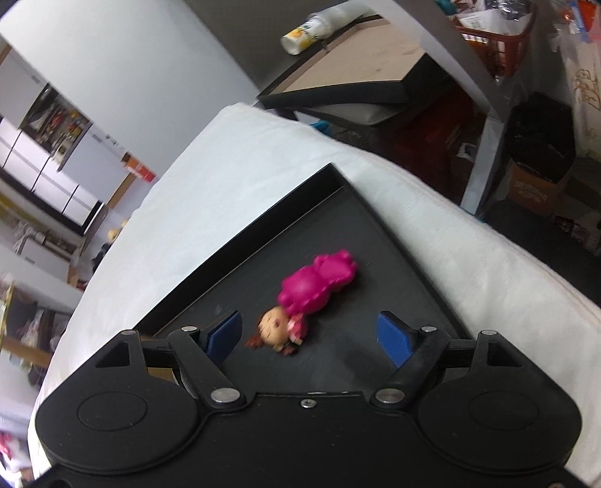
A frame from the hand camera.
(1) Distance, the spot at (289,234) to the spot at (456,115)?
[1] 214 mm [2] 451 mm
Solution: [2]
(2) Distance, the spot at (498,196) to the spot at (211,96)?
[1] 1373 mm [2] 803 mm
Solution: [1]
(3) Distance, the spot at (411,213) to the spot at (169,114)?
[1] 878 mm [2] 1424 mm
Solution: [2]
(4) Is the spot at (456,115) or the spot at (169,114) the nearer one?
[1] the spot at (169,114) [2] the spot at (456,115)
Solution: [2]
(5) depth from camera for the spot at (289,234)
[1] 123 mm [2] 270 mm
Solution: [2]
(6) I need to know: is the spot at (211,96) over 2000 mm from the camera?
[1] Yes [2] No
Solution: [2]
(7) Quick one: depth of the spot at (498,196)?
[1] 268 mm [2] 510 mm
Solution: [2]
